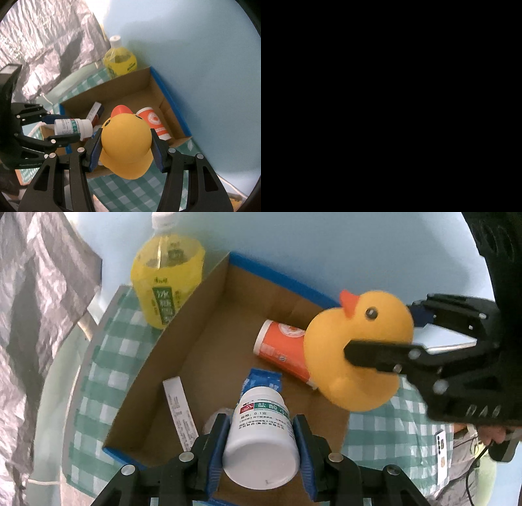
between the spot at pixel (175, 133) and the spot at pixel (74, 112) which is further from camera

the spot at pixel (74, 112)

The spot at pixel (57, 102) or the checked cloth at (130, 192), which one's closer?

the checked cloth at (130, 192)

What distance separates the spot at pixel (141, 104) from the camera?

approximately 31.3 cm

